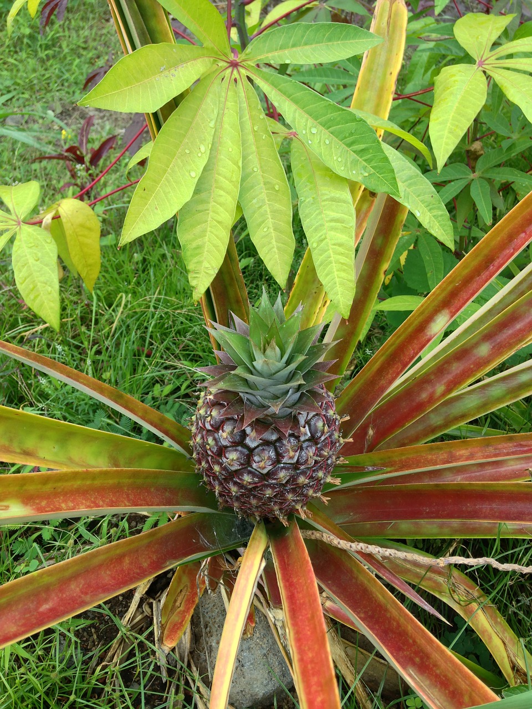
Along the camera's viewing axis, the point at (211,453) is 59.3 cm out.
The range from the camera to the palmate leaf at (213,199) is 54.7 cm.
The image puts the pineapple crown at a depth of 57.3 cm.
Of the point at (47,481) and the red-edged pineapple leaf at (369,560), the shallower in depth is the point at (47,481).
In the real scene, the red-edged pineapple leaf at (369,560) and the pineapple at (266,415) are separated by 13.8 cm, point to point.
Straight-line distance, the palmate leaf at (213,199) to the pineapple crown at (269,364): 12.0 cm.
